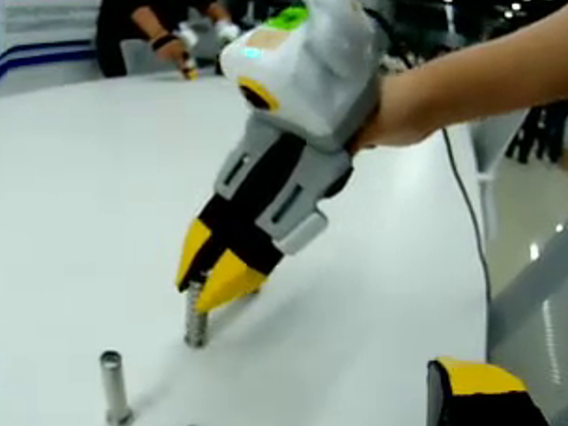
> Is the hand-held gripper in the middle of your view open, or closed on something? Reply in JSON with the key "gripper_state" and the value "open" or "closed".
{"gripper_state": "closed"}
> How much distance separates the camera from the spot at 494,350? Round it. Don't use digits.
thirty-four centimetres
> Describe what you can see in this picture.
A person's hand holds a grey and white gripper with yellow and black jaws at a coiled metal spring on a white table, with a metal post nearby and another person working in the background.
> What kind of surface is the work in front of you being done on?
The work is being done on a smooth white tabletop.
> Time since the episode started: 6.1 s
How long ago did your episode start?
6.1 s ago
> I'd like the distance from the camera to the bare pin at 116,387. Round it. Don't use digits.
eighteen centimetres
